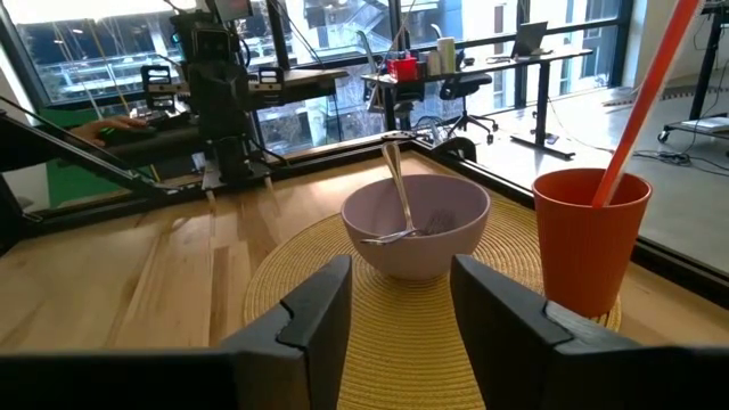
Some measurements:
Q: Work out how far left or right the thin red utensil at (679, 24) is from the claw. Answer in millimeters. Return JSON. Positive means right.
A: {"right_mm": 160}
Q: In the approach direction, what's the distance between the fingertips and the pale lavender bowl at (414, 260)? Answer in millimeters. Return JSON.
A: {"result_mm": 178}
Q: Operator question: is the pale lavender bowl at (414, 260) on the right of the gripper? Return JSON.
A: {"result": true}
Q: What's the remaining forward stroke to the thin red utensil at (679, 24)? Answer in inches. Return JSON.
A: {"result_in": 5.1}
